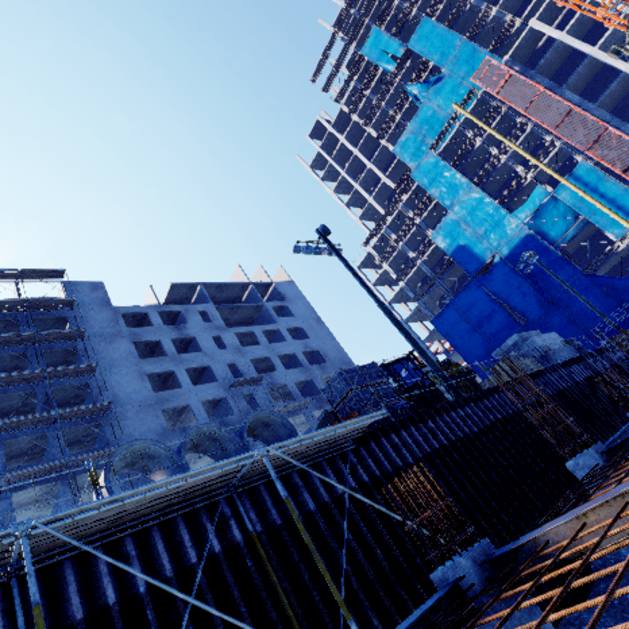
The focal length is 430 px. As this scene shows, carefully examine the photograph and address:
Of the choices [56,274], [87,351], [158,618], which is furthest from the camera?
[56,274]

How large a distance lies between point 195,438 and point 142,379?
101 ft

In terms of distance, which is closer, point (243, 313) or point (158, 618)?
point (158, 618)

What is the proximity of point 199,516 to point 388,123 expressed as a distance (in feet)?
227

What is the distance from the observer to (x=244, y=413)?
1643 inches

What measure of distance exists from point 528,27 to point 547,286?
95.9ft

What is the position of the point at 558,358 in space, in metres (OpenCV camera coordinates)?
(14.02, 2.58, 26.51)

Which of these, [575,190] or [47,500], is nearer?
[47,500]

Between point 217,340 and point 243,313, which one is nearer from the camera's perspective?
point 217,340

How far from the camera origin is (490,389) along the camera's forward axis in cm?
1816

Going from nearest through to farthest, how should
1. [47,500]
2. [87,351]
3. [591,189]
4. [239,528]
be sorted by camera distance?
1. [239,528]
2. [47,500]
3. [87,351]
4. [591,189]

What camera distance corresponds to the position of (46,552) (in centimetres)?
646

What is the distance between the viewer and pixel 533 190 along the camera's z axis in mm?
49530

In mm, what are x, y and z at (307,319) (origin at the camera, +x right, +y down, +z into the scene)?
(-1254, 696, 59066)

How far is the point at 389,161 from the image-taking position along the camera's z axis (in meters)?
73.7

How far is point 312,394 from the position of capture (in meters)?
51.3

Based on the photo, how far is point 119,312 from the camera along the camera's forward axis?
42659 mm

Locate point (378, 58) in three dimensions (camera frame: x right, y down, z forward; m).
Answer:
(9.42, -38.84, 67.23)

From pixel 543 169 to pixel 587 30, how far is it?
50.4ft

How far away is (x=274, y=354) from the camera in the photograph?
50.4 meters

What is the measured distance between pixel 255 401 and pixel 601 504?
41.2 meters

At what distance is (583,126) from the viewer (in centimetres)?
4747

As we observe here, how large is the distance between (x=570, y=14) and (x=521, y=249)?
2705 cm
